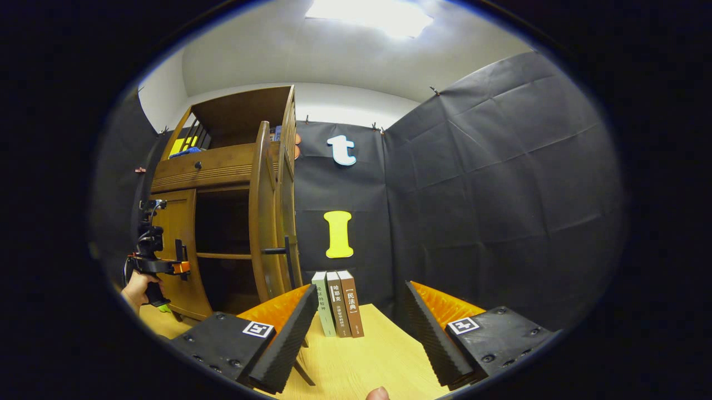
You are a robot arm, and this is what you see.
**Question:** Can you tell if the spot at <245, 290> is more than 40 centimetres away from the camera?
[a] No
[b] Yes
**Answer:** b

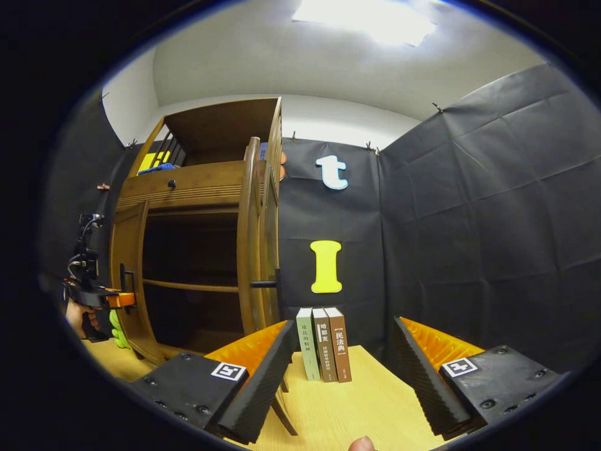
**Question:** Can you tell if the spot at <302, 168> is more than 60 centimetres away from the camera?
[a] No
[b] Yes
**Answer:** b

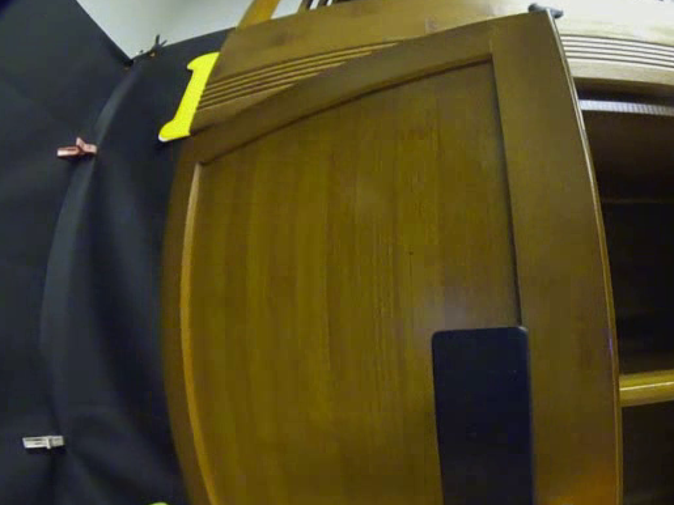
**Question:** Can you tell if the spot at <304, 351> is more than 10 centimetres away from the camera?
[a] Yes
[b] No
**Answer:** a

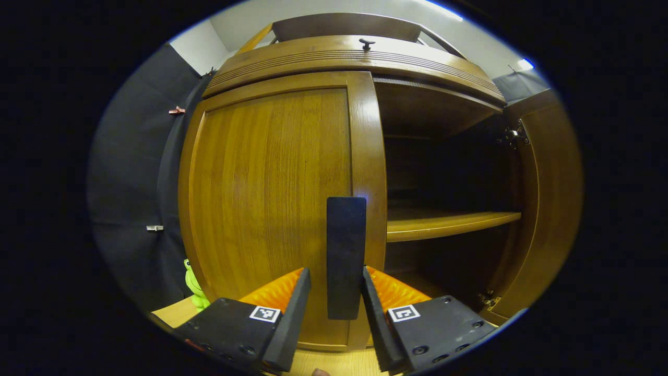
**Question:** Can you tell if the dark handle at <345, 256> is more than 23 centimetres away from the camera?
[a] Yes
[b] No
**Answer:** b

